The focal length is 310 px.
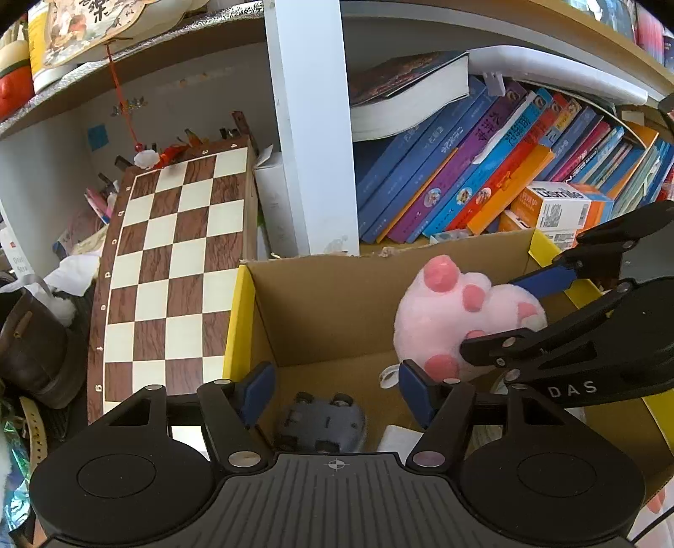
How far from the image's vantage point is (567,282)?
0.160 m

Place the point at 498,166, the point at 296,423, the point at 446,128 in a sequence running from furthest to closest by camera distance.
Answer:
the point at 498,166
the point at 446,128
the point at 296,423

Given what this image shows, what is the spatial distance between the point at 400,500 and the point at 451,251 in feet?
0.667

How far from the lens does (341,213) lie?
0.228m

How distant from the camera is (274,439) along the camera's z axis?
191mm

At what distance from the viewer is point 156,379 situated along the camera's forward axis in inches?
7.46

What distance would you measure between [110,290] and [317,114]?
21.4 centimetres

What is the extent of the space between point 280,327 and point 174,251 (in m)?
0.106

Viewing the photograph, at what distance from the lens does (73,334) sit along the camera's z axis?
0.695 ft

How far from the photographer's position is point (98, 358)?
0.194 metres

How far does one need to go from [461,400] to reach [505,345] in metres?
0.066

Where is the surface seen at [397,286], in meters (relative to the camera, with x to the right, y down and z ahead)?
(0.045, -0.004, 0.236)

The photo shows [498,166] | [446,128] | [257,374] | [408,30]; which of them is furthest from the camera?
[408,30]

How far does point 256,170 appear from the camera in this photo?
0.906 feet

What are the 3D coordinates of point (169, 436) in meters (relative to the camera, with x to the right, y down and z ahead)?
(-0.042, 0.036, 0.064)

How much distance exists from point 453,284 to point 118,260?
0.267 metres

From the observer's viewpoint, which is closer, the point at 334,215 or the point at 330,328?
the point at 334,215

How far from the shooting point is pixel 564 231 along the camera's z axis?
294 millimetres

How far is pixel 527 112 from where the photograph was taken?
26.1 centimetres

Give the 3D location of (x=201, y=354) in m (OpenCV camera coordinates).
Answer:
(-0.092, 0.043, 0.196)

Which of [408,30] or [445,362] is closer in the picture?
[445,362]

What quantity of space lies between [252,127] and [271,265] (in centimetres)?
33.6

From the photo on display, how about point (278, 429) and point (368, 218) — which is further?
point (368, 218)
